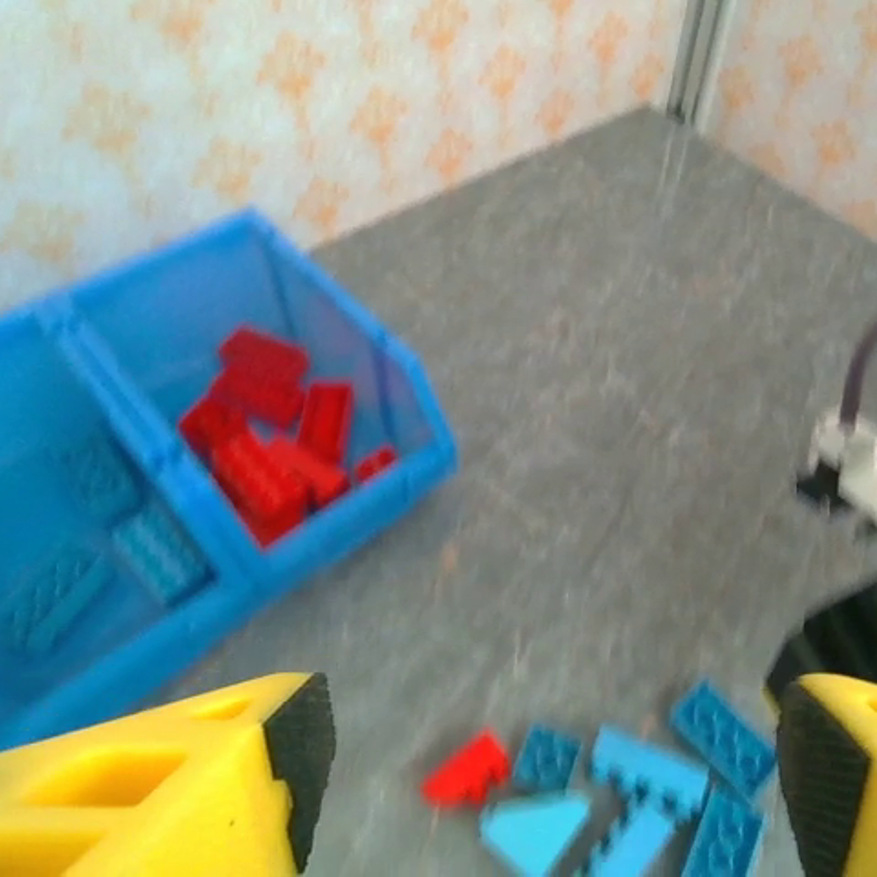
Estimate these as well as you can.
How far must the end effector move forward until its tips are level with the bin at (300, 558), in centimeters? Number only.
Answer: 28.9
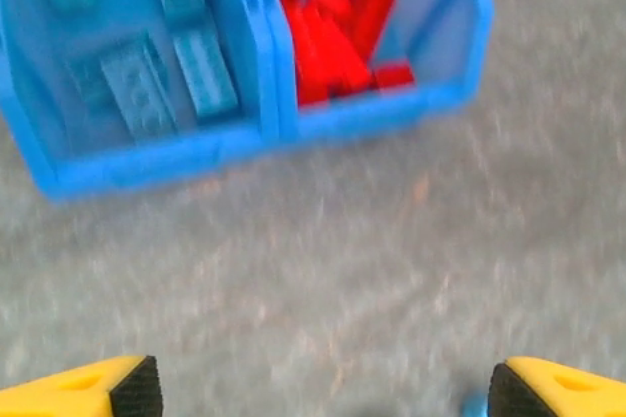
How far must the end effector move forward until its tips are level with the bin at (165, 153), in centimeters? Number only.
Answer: 23.3
